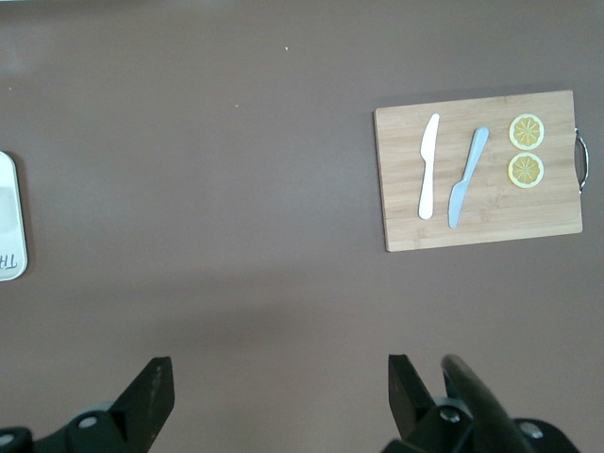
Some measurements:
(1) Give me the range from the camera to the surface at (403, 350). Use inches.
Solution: 24.4
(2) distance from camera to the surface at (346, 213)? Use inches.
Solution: 24.1
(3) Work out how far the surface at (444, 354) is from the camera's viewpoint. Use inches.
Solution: 24.4
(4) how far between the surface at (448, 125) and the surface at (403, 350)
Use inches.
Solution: 15.2
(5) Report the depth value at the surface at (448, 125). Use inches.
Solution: 23.6
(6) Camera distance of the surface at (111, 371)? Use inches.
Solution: 24.4
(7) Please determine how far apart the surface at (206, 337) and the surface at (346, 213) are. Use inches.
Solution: 12.5
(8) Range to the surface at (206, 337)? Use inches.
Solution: 24.4
